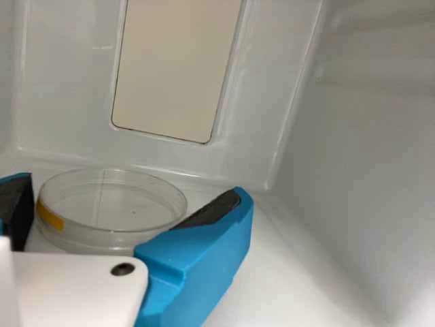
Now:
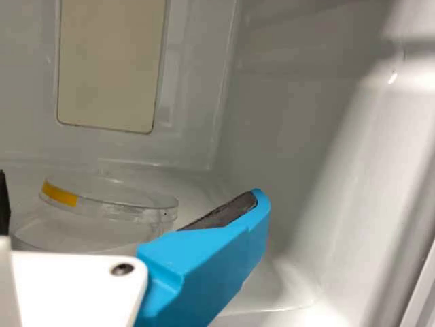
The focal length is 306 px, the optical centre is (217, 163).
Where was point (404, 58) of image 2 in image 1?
out of view
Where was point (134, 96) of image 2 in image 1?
[195, 102]
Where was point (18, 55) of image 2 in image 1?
[75, 48]
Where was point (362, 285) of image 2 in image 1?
out of view
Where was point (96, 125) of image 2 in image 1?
[151, 130]
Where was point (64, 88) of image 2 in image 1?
[122, 88]
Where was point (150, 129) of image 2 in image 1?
[208, 139]
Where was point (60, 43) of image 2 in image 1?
[122, 38]
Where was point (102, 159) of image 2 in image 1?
[153, 167]
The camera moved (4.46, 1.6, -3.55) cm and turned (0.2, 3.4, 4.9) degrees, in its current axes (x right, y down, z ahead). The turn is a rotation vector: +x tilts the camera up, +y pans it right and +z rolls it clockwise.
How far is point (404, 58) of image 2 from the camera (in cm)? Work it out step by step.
Match in image 1: out of view, so can't triangulate
Depth ≈ 13.7 cm
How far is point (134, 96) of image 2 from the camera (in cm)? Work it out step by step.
Match in image 1: (195, 102)
Lens distortion: small
Without the rotation = (195, 102) rotated by (-0.2, -3.4, -4.9) degrees = (172, 106)
Parallax in x = 172 - 134 = 38 px
Pixels from centre = 172 - 217 = -45 px
Depth = (focal length · move right - pixels from centre · move ahead) / parallax = (306 · 4.46 - (-45) · (-3.55)) / 38 = (1364.76 - 159.75) / 38 = 1205.01 / 38 = 31.7 cm
